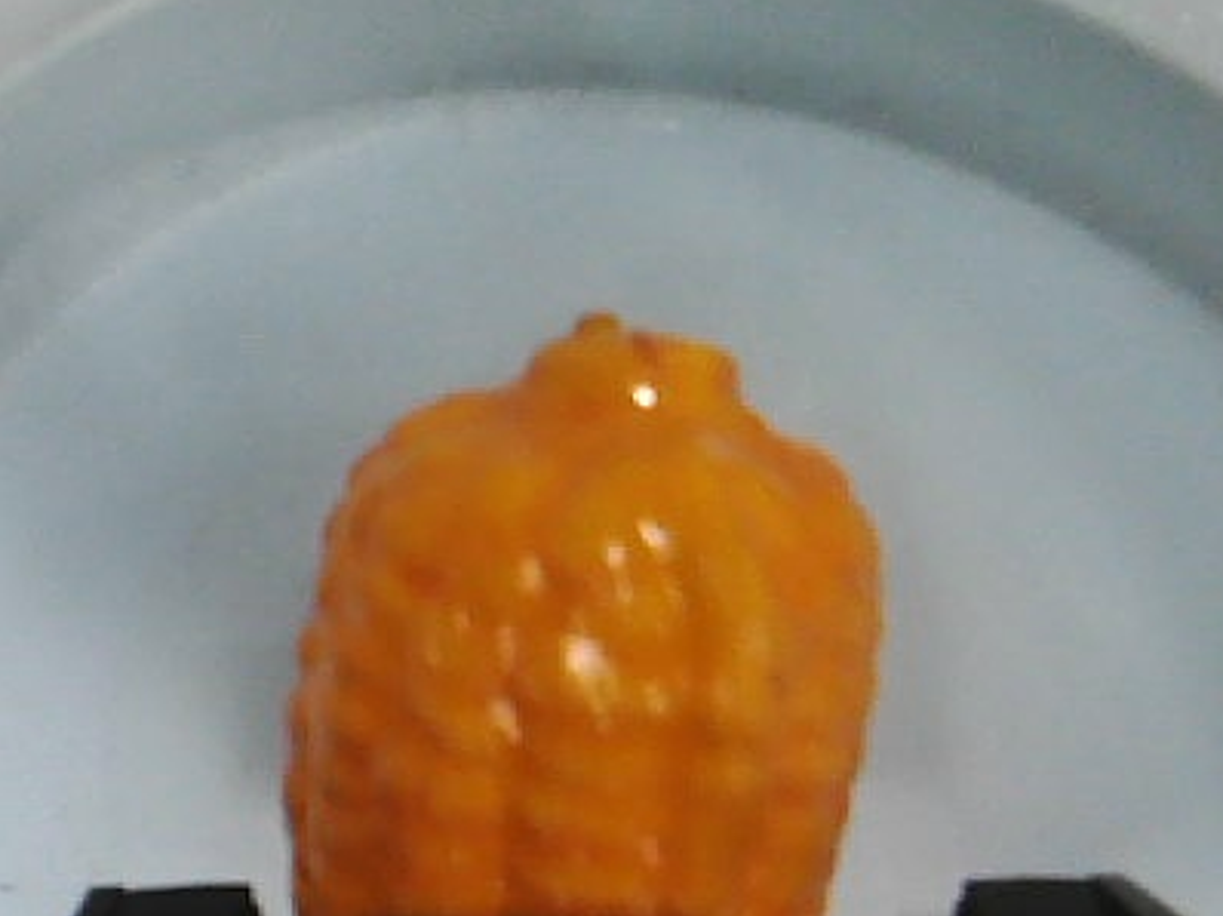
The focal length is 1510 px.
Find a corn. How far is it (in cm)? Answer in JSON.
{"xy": [579, 705], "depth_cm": 9.9}
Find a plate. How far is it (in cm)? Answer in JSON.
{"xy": [1215, 496], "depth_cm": 13.6}
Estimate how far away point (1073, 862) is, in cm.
14.4
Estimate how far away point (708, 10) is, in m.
0.13
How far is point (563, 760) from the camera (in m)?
0.10
